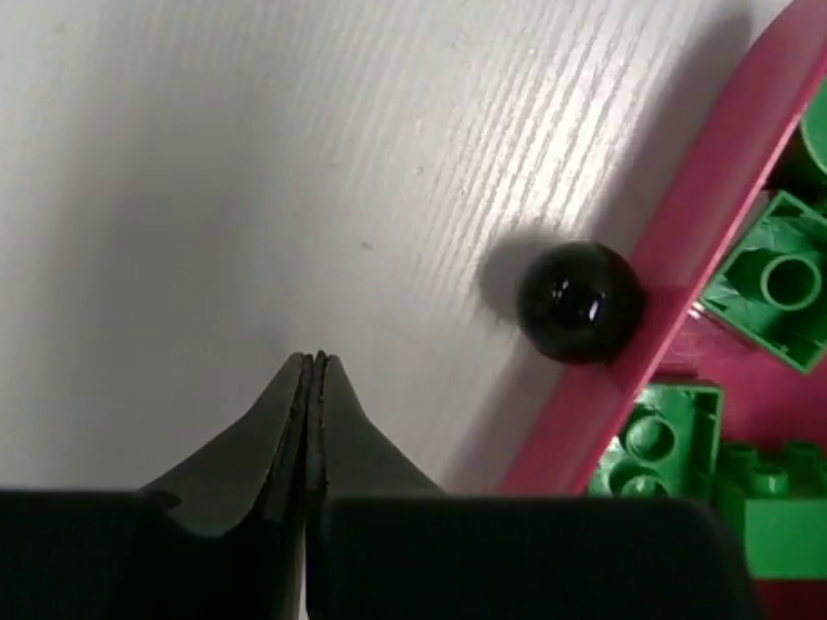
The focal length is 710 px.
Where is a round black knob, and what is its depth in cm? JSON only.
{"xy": [579, 295], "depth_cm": 16.1}
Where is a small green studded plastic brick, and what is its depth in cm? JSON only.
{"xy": [797, 281], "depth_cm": 16.3}
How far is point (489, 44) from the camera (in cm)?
18.7
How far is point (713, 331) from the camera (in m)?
0.185
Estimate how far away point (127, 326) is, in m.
0.204
